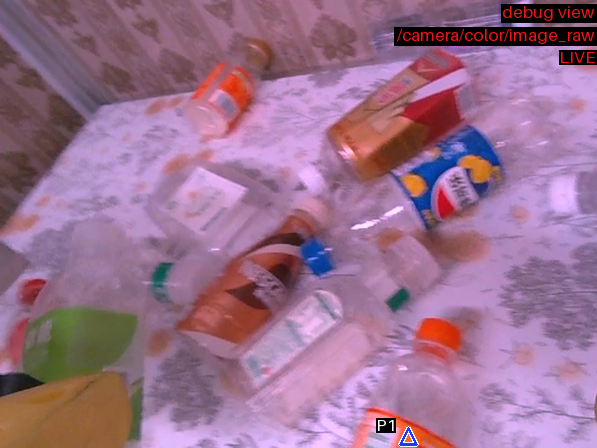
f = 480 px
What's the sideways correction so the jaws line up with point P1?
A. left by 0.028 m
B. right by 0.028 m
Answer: B.
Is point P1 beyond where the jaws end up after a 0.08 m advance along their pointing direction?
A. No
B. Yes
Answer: B.
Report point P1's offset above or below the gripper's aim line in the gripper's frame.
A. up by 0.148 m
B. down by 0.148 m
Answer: B.
